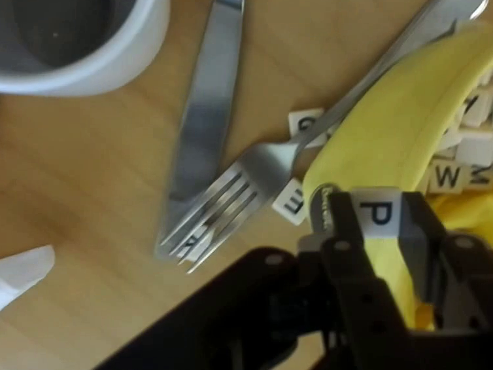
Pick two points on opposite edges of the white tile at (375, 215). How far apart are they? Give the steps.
Real size ≈ 1.8 cm
Endpoints: (375, 187), (375, 238)
Size in pixels = 238 - 187 = 51 px
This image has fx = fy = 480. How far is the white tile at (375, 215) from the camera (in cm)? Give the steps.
Depth = focal length * real size / size in pixels = 480 * 1.8 / 51 = 16.9 cm
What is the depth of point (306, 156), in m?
0.250
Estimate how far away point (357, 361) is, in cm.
7.8
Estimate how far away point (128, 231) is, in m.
0.239
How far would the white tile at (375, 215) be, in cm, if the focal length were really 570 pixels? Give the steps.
Depth = focal length * real size / size in pixels = 570 * 1.8 / 51 = 20.1 cm
